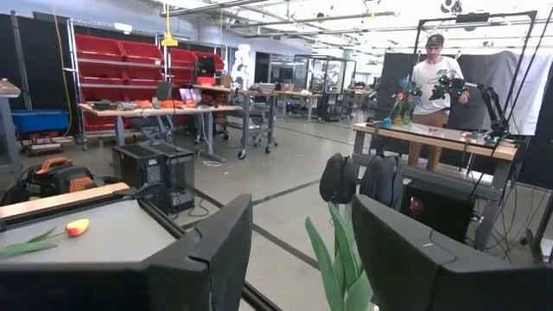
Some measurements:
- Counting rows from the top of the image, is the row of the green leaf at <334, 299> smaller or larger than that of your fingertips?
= larger
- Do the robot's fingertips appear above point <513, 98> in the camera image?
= no
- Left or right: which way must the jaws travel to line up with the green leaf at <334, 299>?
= right
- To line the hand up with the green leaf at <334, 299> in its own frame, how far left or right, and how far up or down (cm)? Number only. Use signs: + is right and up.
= [3.9, -14.7]
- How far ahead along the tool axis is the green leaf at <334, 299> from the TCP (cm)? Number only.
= 8.9
